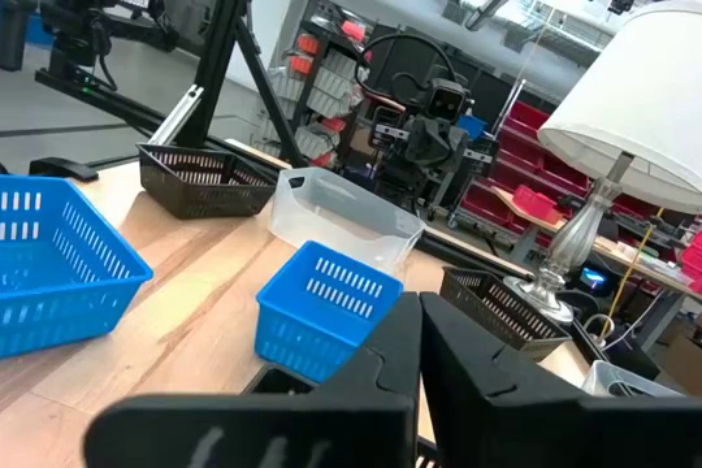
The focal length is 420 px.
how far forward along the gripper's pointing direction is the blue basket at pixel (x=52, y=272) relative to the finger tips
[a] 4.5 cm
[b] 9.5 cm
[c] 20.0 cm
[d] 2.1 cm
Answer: [c] 20.0 cm
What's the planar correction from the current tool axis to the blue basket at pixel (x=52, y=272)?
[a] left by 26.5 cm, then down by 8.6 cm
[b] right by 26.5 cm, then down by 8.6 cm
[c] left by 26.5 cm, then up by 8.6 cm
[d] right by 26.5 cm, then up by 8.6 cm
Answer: [a] left by 26.5 cm, then down by 8.6 cm
